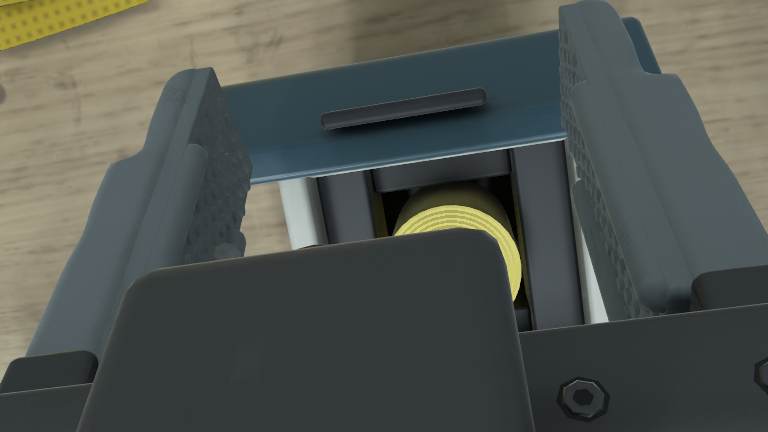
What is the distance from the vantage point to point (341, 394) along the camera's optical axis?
0.047m

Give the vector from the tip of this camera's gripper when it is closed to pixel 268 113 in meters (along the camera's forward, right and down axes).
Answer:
(0.036, -0.033, -0.001)

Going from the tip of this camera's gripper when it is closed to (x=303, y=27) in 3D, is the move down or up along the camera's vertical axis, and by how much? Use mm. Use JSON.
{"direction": "up", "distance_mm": 64}

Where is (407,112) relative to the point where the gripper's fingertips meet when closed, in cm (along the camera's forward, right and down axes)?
(1.4, 0.4, 0.2)

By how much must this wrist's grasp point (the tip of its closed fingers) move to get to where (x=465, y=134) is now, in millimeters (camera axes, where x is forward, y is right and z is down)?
(22, 18, 6)

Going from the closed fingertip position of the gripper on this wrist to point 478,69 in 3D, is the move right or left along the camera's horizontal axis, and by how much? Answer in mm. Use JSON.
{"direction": "right", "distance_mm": 23}

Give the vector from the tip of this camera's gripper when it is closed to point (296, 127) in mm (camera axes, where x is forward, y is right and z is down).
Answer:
(31, -24, 4)

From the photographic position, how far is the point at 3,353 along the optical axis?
0.405 meters

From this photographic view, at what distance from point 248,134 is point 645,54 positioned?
0.335 ft

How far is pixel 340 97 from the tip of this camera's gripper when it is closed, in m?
0.038

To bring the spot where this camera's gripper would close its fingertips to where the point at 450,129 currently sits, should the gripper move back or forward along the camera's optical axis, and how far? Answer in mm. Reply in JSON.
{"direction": "forward", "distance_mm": 23}

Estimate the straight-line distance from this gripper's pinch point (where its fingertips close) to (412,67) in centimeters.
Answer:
4.0

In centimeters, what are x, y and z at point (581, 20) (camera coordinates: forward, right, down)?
(13.6, 3.7, -3.7)

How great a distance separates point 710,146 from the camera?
0.342 ft

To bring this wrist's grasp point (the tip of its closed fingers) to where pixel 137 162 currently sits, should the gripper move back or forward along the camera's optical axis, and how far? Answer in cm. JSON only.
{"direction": "back", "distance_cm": 2.8}

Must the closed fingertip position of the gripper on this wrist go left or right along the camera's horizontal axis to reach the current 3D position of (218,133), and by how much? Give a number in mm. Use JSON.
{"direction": "left", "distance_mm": 36}

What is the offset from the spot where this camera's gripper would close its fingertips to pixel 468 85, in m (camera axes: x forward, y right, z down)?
(0.028, 0.020, -0.007)

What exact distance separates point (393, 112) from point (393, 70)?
2.7 centimetres

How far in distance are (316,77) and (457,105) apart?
0.157 ft

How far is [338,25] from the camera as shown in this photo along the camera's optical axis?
1.135 feet
